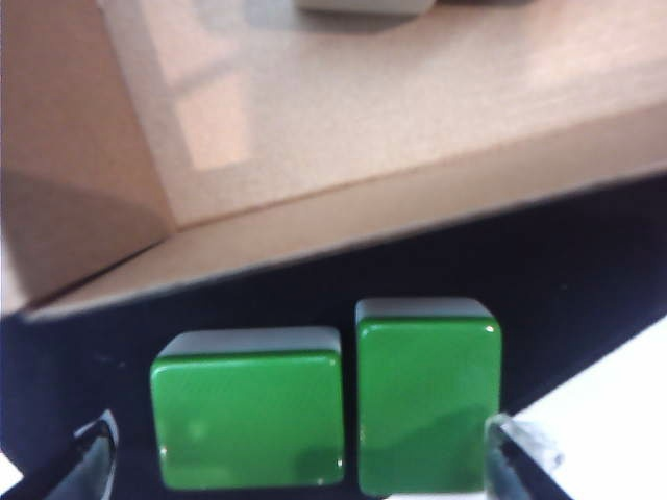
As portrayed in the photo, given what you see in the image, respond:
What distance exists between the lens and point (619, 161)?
74 millimetres

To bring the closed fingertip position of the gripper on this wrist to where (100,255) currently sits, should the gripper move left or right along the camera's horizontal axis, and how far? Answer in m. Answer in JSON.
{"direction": "left", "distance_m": 0.034}

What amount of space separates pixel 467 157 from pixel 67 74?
0.295 feet

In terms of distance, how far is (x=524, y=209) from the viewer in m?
0.124

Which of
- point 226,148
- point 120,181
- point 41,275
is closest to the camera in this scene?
point 41,275

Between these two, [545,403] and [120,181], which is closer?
[120,181]

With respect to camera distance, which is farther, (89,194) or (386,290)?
(386,290)

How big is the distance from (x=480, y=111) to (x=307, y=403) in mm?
82

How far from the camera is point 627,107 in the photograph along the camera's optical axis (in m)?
0.119

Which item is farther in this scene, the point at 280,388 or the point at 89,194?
the point at 280,388

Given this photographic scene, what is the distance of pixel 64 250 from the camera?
75mm

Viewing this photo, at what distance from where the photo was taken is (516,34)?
11.5 centimetres

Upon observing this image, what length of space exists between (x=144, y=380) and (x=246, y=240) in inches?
2.70

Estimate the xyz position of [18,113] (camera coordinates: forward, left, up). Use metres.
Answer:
(0.073, 0.050, 0.021)

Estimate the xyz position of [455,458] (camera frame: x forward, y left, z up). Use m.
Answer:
(0.111, -0.027, -0.049)

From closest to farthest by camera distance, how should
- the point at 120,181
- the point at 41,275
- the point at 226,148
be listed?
the point at 41,275, the point at 120,181, the point at 226,148

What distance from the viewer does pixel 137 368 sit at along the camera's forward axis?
0.132 meters

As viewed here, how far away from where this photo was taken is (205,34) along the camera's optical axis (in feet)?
0.377

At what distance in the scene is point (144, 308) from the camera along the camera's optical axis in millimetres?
128

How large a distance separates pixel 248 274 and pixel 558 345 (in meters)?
0.087

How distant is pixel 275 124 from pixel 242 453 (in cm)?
8.0

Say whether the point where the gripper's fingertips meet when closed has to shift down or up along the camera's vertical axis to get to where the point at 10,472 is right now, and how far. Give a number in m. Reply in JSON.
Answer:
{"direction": "down", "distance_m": 0.028}

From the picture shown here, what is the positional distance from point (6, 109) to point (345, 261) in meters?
0.079

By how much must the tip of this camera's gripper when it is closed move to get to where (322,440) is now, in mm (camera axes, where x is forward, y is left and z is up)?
(15, -5, -6)

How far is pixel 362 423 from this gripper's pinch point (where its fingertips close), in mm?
20

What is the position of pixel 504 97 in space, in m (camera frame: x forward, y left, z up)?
(0.118, -0.040, 0.038)

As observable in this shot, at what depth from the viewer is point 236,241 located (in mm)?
91
